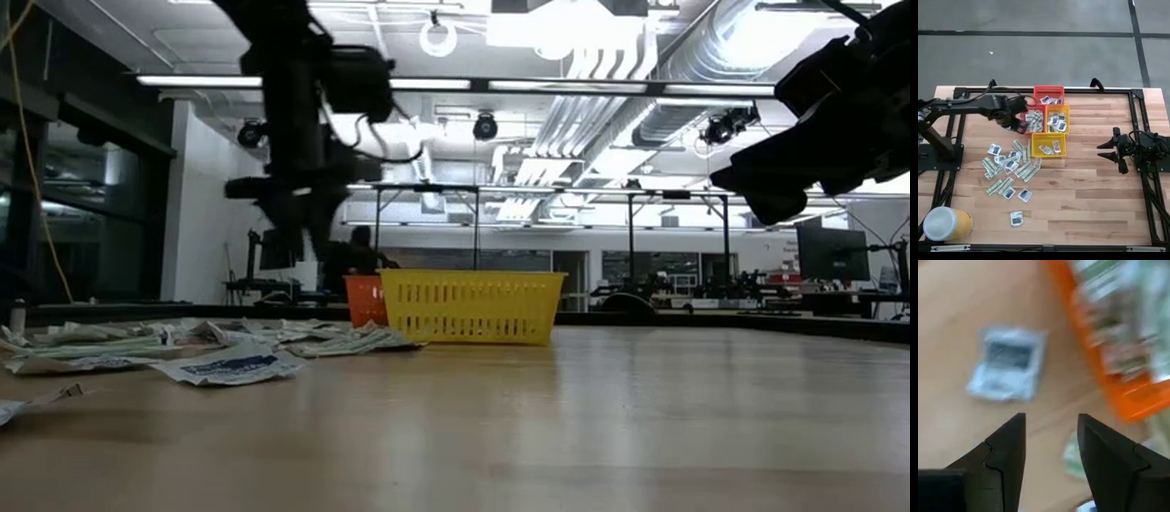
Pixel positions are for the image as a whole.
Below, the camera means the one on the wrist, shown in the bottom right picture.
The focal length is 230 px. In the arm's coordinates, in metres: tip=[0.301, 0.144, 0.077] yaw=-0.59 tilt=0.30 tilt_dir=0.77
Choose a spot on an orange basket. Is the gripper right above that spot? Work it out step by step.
Orange basket: pixel (1141, 380)
Spot straight below the gripper: (1038, 406)
Gap right in the picture ≈ 0.064 m
Gap up in the picture ≈ 0.023 m
Picture right, in the arm's axes = (cos(yaw), sin(yaw)) = (cos(-0.59), sin(-0.59)) = (0.831, -0.556)
Picture up, in the arm's axes = (-sin(yaw), cos(yaw)) = (0.556, 0.831)
Move = gap right * picture right + gap up * picture up = 0.064 * (0.831, -0.556) + 0.023 * (0.556, 0.831) = (0.066, -0.016) m
New position = tip + move = (0.301, 0.144) + (0.066, -0.016) = (0.367, 0.128) m
Distance to move = sqrt(0.066^2 + (-0.016)^2) = 0.068 m
Lined up (within 0.02 m)? 0.068 >= 0.02, so no
